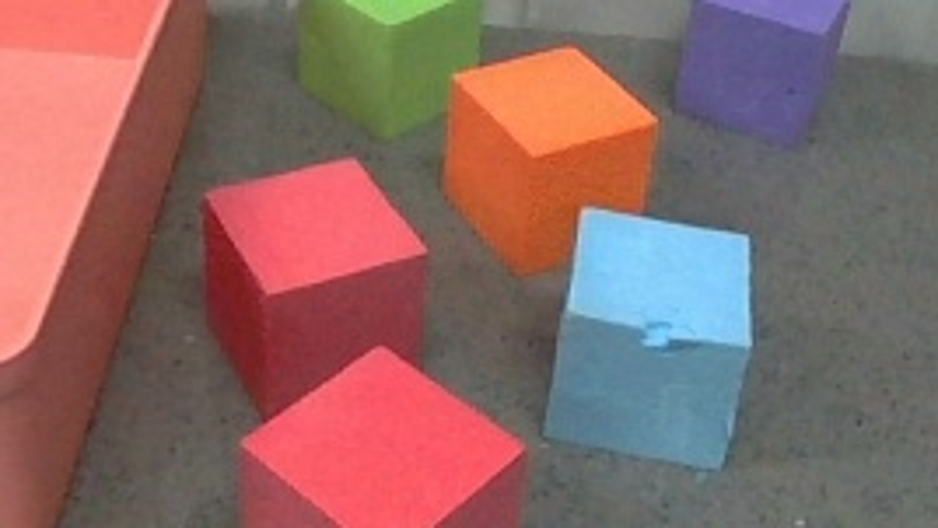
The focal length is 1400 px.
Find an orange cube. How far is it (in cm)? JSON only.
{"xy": [547, 138], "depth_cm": 53.2}
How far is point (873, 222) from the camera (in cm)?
60.3
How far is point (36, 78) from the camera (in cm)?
66.0
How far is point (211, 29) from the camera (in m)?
0.72
